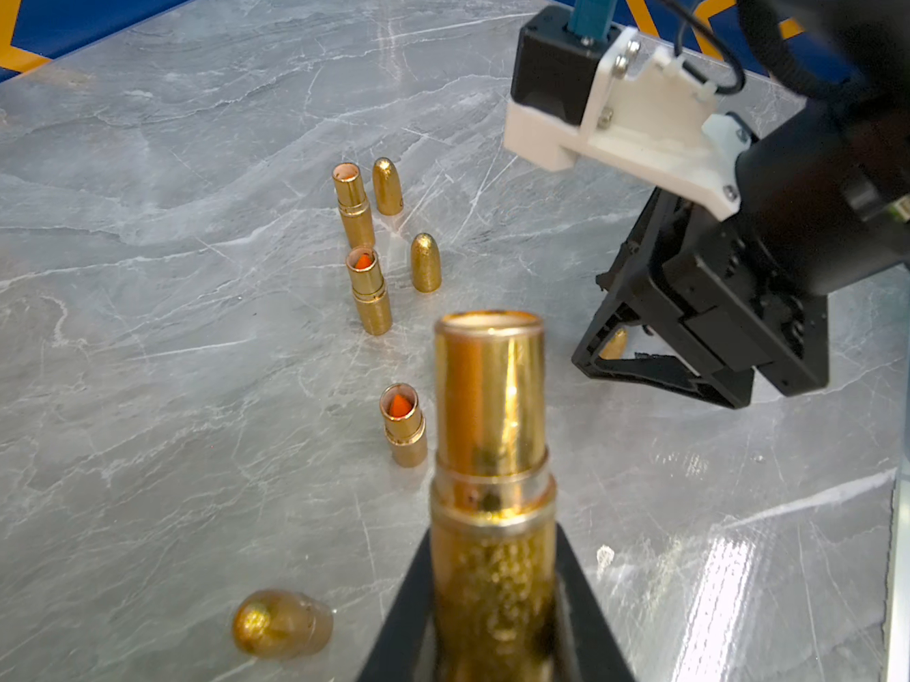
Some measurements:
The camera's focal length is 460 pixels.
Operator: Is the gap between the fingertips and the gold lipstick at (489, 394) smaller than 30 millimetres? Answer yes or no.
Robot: No.
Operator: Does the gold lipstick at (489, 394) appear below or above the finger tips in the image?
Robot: Above.
